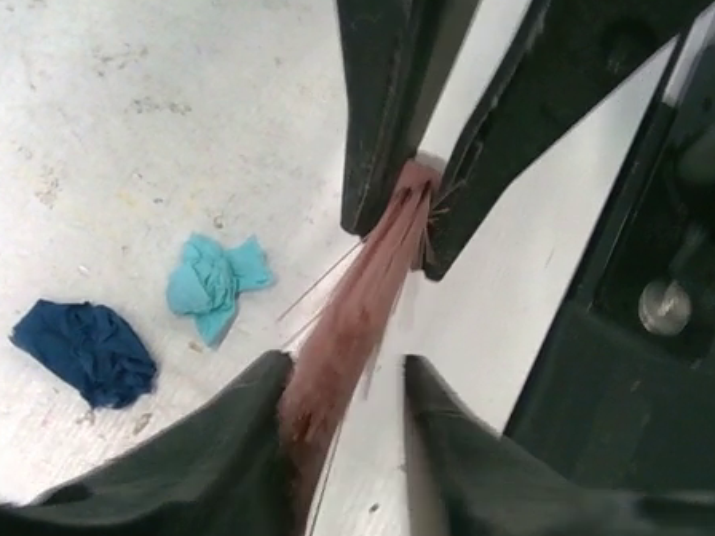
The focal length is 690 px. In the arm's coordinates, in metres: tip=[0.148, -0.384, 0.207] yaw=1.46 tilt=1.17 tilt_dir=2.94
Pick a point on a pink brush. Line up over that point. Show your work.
Pink brush: at (339, 346)
Going straight down, the gripper lands at: (347, 365)
Offset right in the picture ≈ -0.004 m
Offset up in the picture ≈ 0.002 m
Picture right, in the arm's axes = (cos(yaw), sin(yaw)) = (cos(1.46), sin(1.46)) = (0.111, 0.994)
Picture up, in the arm's axes = (-sin(yaw), cos(yaw)) = (-0.994, 0.111)
Move = offset right × picture right + offset up × picture up = -0.004 × (0.111, 0.994) + 0.002 × (-0.994, 0.111) = (-0.002, -0.004) m
New position = tip + move = (0.148, -0.384) + (-0.002, -0.004) = (0.146, -0.388) m
Length of the move = √((-0.002)² + (-0.004)²) = 0.004 m
Lined up before moving (within 0.02 m)? 0.004 < 0.02, so yes
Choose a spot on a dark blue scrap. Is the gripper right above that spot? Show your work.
Dark blue scrap: at (77, 335)
Going straight down, the gripper lands at: (347, 365)
Offset right in the picture ≈ -0.093 m
Offset up in the picture ≈ 0.037 m
Picture right, in the arm's axes = (cos(yaw), sin(yaw)) = (cos(1.46), sin(1.46)) = (0.111, 0.994)
Picture up, in the arm's axes = (-sin(yaw), cos(yaw)) = (-0.994, 0.111)
Move = offset right × picture right + offset up × picture up = -0.093 × (0.111, 0.994) + 0.037 × (-0.994, 0.111) = (-0.047, -0.088) m
New position = tip + move = (0.148, -0.384) + (-0.047, -0.088) = (0.101, -0.472) m
Length of the move = √((-0.047)² + (-0.088)²) = 0.100 m
Lined up (within 0.02 m)? 0.100 ≥ 0.02, so no
